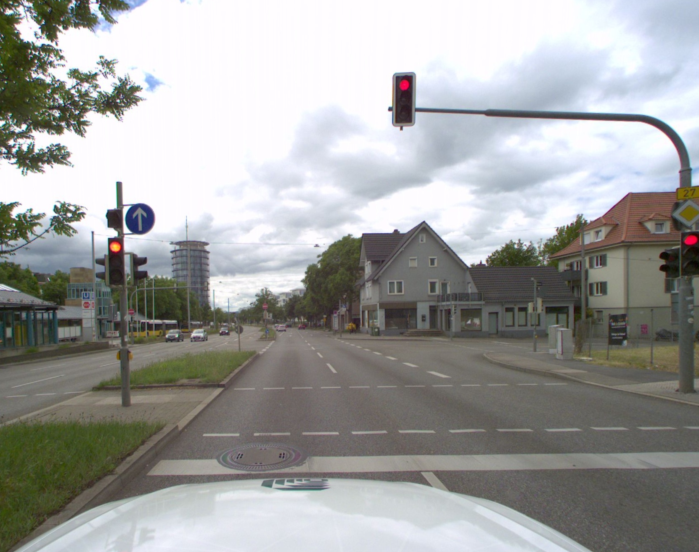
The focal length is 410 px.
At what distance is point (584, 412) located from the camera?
24.2 ft

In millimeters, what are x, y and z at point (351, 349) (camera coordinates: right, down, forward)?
(-30, 4432, 24716)

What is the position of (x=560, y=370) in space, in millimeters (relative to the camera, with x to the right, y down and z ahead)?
(5936, 2735, 12518)

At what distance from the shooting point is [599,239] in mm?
48657

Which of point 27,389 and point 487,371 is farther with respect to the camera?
point 487,371

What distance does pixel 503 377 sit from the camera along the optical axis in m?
11.9

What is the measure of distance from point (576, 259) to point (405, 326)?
70.4 feet

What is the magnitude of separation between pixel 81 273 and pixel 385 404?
6932 centimetres

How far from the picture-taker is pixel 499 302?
41936 mm

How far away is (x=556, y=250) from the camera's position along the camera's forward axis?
6168 centimetres

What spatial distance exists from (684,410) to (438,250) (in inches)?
1529

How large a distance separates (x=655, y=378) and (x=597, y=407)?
13.7ft

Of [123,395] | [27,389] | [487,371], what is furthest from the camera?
[487,371]

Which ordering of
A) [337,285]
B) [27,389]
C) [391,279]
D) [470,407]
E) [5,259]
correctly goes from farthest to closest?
[337,285] > [391,279] > [27,389] > [470,407] > [5,259]

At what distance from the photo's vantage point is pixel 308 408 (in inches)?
283

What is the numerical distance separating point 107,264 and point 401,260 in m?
39.4

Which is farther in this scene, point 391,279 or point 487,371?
point 391,279

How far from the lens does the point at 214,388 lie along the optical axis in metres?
9.09

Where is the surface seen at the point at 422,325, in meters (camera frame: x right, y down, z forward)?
(7.40, 5.39, 44.94)

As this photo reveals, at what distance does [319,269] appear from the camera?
200ft

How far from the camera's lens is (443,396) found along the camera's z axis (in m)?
8.66

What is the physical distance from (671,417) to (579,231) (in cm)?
4891
